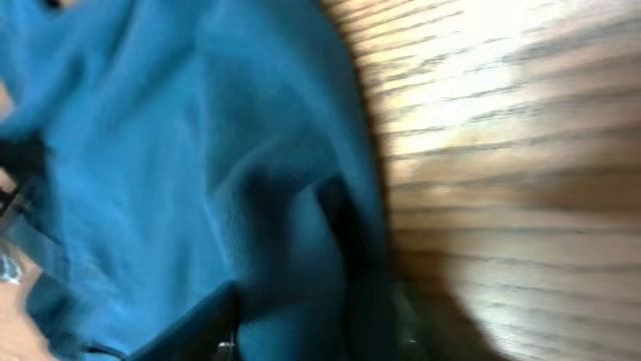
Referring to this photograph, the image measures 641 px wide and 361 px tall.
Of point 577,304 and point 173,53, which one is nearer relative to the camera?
point 577,304

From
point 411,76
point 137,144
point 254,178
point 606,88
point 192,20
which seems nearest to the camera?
point 606,88

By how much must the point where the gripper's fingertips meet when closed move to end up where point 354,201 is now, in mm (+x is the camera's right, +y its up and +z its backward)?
(15, 26, -36)

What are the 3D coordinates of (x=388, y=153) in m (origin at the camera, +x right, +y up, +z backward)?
(0.028, 0.010, -0.127)

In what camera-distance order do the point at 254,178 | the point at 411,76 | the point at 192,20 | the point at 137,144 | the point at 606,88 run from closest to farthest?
the point at 606,88 < the point at 411,76 < the point at 254,178 < the point at 192,20 < the point at 137,144

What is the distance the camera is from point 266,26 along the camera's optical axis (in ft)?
0.44

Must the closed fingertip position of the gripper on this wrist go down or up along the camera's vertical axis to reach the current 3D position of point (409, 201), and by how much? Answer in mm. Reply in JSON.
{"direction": "up", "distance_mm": 26}

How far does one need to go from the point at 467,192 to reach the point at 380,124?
4.0cm

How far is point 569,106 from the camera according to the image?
92 mm

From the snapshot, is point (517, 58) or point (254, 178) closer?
point (517, 58)

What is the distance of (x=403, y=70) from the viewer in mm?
116

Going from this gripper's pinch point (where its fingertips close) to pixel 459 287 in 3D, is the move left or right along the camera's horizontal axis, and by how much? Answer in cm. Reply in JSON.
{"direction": "right", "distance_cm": 5.5}

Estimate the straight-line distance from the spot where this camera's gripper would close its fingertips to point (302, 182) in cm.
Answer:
5.3

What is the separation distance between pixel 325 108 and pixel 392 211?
50 millimetres

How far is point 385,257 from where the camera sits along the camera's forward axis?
13.6cm

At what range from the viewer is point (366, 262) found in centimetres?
13.4

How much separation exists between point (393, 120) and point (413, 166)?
0.02 meters

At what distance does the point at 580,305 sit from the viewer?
103mm

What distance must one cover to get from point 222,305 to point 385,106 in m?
0.09

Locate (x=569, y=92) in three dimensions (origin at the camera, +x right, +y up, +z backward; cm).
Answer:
(7.1, 2.4, -9.1)

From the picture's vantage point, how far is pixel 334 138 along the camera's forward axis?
0.13 m

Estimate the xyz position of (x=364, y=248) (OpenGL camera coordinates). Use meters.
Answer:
(0.019, -0.028, -0.133)

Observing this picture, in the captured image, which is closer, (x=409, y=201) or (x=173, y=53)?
(x=409, y=201)

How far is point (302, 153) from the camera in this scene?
5.43 inches

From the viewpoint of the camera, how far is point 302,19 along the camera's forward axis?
0.419 feet

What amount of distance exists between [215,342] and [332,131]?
0.279 ft
